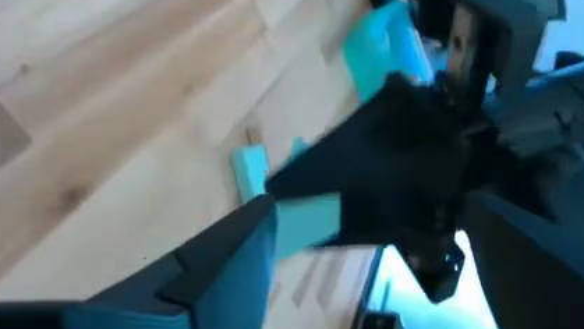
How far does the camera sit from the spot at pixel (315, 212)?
19.8 cm
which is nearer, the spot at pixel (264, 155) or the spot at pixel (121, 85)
the spot at pixel (121, 85)
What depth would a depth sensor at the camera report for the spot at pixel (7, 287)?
24.6 cm
